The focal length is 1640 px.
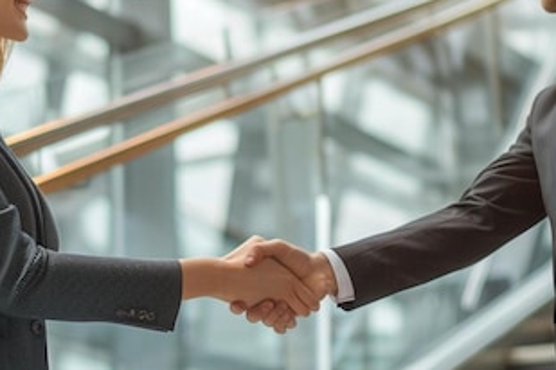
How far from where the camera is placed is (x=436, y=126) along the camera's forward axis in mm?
6921

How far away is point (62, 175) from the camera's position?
11.3 ft

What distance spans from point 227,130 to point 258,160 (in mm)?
140

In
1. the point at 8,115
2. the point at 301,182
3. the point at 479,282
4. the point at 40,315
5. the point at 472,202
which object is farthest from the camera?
the point at 479,282

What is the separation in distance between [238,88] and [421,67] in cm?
207

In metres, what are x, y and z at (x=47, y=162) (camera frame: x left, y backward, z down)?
(0.54, -3.81, -0.05)

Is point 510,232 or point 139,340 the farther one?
point 139,340

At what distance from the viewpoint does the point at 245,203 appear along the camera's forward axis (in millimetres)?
5203

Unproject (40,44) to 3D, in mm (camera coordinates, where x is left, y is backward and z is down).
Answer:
(1027, -7099, -611)

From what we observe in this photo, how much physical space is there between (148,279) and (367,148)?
3.87 m

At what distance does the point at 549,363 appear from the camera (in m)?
5.37

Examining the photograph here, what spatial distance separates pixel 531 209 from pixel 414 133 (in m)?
3.87

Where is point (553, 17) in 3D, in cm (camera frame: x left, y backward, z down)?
(-135, -803, -82)

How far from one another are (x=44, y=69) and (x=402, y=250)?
440cm

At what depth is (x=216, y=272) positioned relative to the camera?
7.67 ft

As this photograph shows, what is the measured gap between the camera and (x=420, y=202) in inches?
254

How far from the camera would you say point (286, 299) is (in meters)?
2.88

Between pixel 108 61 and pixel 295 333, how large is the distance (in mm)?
1291

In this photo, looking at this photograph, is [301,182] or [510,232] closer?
[510,232]

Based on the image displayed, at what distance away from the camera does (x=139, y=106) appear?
4.07m

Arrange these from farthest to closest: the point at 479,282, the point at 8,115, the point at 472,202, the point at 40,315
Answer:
the point at 479,282 → the point at 8,115 → the point at 472,202 → the point at 40,315

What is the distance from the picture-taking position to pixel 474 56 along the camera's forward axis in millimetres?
7377

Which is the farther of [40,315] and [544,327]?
[544,327]
